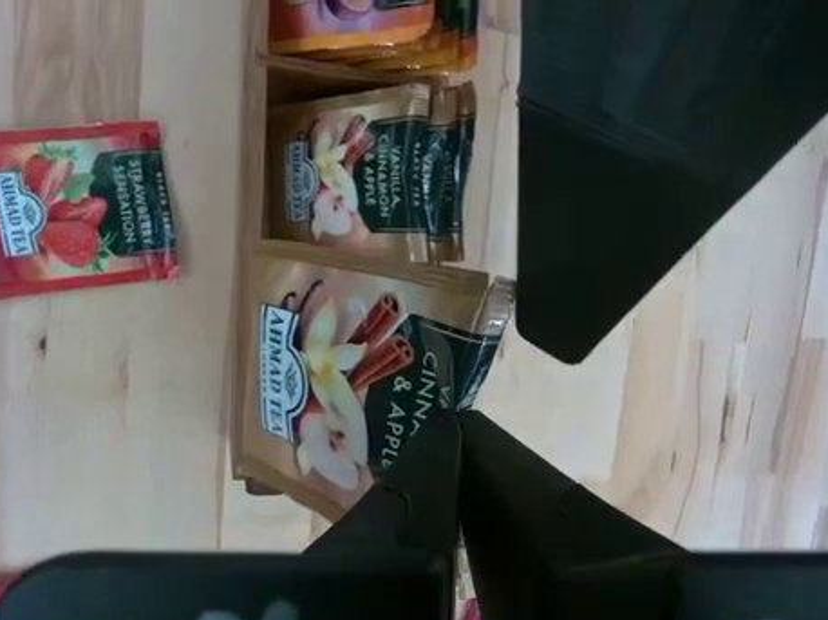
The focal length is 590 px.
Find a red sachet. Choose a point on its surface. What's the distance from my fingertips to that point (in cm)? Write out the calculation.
Where the fingertips would meet: at (456, 429), depth ≈ 10.9 cm
Red sachet: at (65, 188), depth ≈ 23.6 cm
Ahead = object depth - fingertip depth = 23.6 - 10.9 = 12.7 cm
Right of the fingertips ≈ -14.6 cm
Down from the fingertips ≈ -7.5 cm
Distance = sqrt(ahead^2 + right^2 + down^2) = sqrt(12.7^2 + (-14.6)^2 + (-7.5)^2) = 20.8 cm
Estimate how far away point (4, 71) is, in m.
0.227
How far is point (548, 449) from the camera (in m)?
0.328
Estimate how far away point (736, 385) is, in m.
0.362
